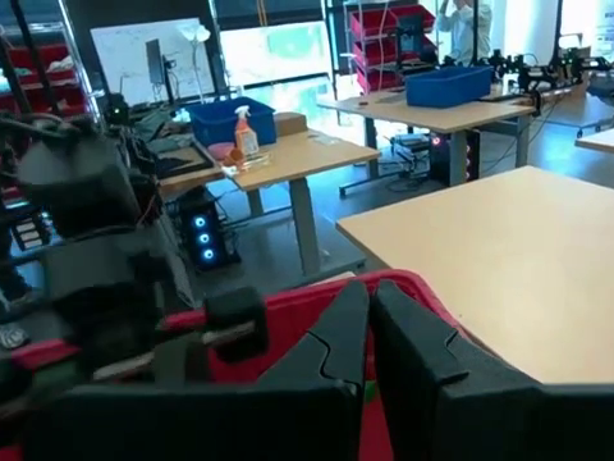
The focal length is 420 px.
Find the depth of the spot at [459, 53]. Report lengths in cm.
369.7 centimeters
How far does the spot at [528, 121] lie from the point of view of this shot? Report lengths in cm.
288.1 centimeters
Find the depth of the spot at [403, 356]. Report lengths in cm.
7.2 centimeters
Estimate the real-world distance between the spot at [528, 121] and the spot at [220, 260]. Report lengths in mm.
2382 millimeters
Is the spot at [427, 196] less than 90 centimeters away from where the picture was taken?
no
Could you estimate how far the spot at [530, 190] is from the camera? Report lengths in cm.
119.5 centimeters
